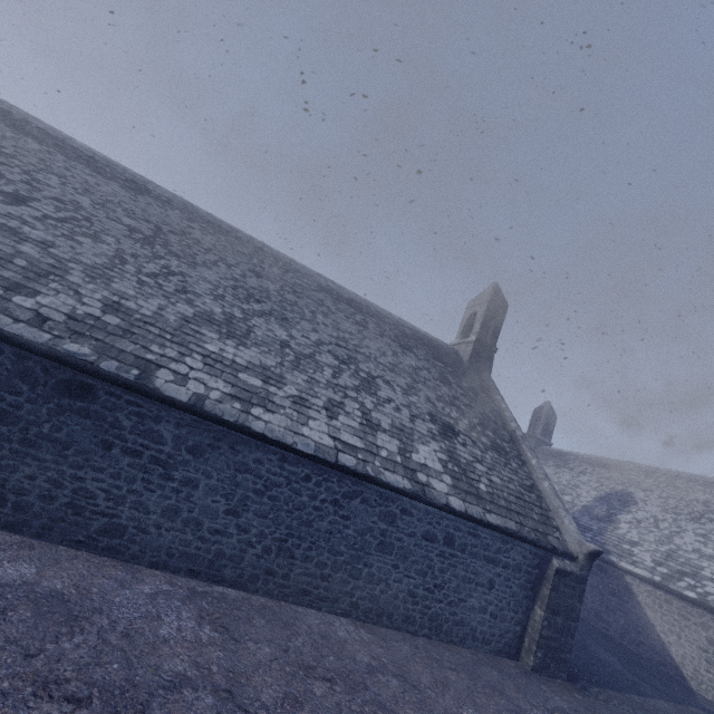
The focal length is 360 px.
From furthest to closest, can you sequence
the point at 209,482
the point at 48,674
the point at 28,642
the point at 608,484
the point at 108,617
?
the point at 608,484 → the point at 209,482 → the point at 108,617 → the point at 28,642 → the point at 48,674

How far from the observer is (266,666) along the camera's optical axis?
5.16 m

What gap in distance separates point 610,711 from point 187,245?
16.3 metres

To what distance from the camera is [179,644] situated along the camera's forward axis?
490 centimetres

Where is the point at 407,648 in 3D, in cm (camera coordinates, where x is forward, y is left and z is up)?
(732, -104, -598)

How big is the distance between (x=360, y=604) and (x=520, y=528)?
452cm

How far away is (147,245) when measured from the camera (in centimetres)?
977

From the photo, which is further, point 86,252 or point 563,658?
point 563,658

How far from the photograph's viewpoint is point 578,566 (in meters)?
9.47

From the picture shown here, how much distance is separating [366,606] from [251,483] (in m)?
3.72

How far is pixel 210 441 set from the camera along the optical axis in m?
6.90

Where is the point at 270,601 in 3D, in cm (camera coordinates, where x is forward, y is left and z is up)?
(693, 168, -475)

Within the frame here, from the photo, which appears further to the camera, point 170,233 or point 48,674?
point 170,233

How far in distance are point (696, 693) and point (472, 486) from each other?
40.7ft

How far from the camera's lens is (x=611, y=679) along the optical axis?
1034 cm

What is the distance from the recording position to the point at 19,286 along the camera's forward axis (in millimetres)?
6602

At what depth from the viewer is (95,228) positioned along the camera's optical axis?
913 cm

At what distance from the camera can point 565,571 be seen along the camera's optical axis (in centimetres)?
923

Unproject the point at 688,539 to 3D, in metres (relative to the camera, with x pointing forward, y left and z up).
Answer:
(16.30, -15.15, -8.33)

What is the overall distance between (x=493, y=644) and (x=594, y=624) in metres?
11.7

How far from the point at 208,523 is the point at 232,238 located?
10112 millimetres

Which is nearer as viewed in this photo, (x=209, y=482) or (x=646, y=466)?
(x=209, y=482)

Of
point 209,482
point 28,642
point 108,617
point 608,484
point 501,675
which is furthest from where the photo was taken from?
point 608,484
